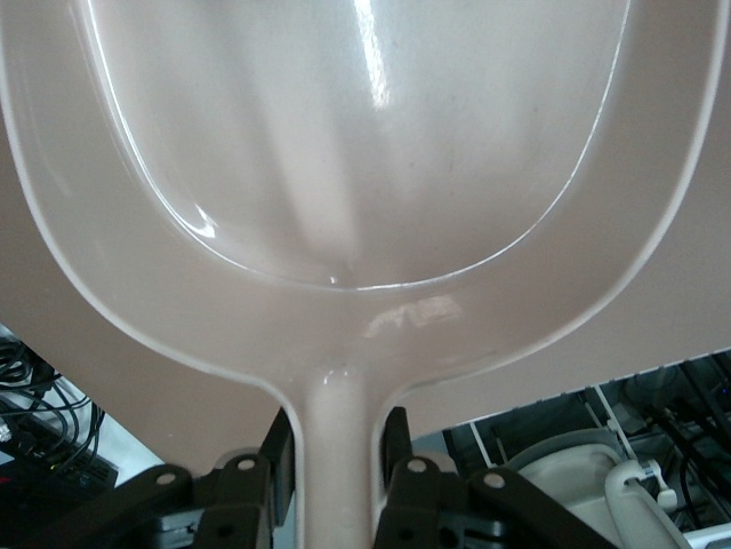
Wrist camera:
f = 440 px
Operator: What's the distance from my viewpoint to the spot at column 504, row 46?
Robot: 0.164 m.
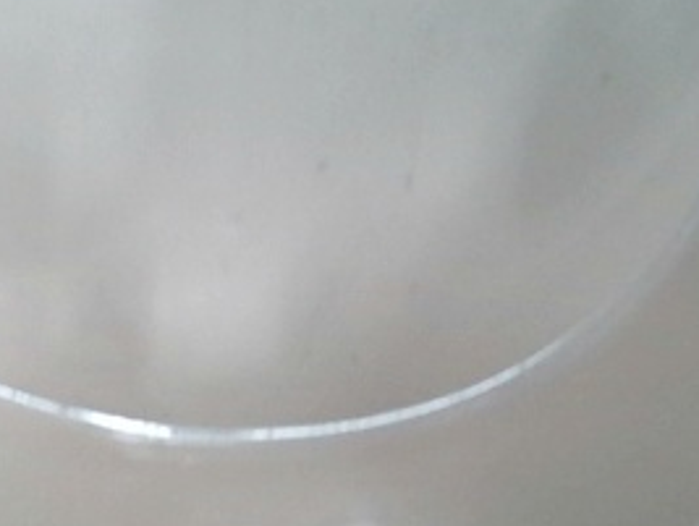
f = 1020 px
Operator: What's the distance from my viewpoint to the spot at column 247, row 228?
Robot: 0.188 m.
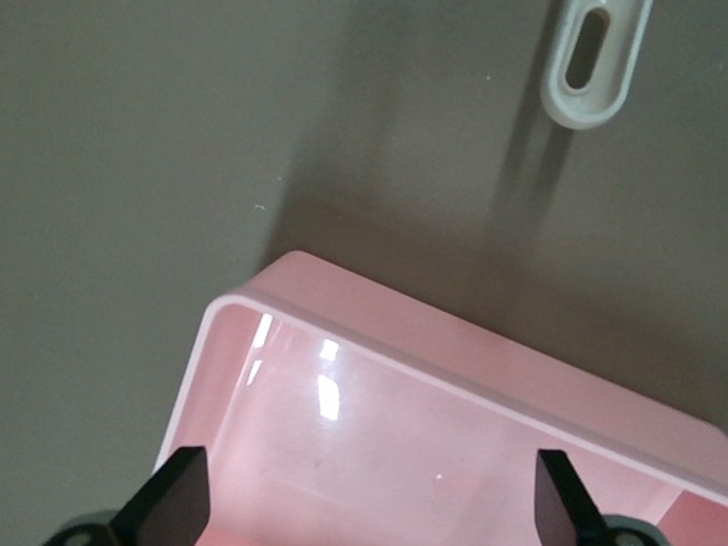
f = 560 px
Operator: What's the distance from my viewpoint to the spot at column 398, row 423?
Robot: 0.361 m.
